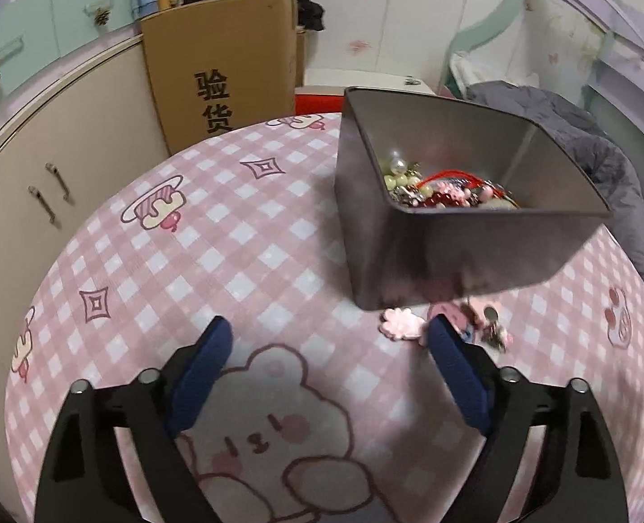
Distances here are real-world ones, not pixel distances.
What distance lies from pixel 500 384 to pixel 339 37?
1.502 metres

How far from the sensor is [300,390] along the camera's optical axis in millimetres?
108

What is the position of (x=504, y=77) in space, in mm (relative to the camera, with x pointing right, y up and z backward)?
(1047, 1039, -1065)

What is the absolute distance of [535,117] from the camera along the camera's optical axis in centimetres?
80.2

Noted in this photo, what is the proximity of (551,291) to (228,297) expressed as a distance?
19.6 cm

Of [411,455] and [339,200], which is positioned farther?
[339,200]

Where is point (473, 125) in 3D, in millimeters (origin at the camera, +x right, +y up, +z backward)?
(96, 86, -143)

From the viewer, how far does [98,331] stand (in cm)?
11.1

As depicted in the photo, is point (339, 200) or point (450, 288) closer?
point (450, 288)

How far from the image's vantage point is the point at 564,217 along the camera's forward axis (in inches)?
3.27

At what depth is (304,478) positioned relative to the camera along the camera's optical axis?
0.086 m

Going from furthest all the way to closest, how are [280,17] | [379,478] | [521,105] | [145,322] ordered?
1. [521,105]
2. [280,17]
3. [145,322]
4. [379,478]

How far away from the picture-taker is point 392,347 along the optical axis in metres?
0.120

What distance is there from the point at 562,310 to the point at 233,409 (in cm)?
19.7

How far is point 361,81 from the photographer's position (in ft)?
3.577

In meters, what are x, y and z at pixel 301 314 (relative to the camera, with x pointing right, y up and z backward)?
(-0.009, -0.025, -0.128)

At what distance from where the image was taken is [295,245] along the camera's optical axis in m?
0.149

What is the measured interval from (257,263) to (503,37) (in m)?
1.730

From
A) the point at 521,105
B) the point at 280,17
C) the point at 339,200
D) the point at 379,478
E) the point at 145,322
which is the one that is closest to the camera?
the point at 379,478

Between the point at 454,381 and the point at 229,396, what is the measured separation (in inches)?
3.52

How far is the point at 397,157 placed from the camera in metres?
0.165

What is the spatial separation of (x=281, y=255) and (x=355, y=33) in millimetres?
1427

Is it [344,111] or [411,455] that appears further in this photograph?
[344,111]
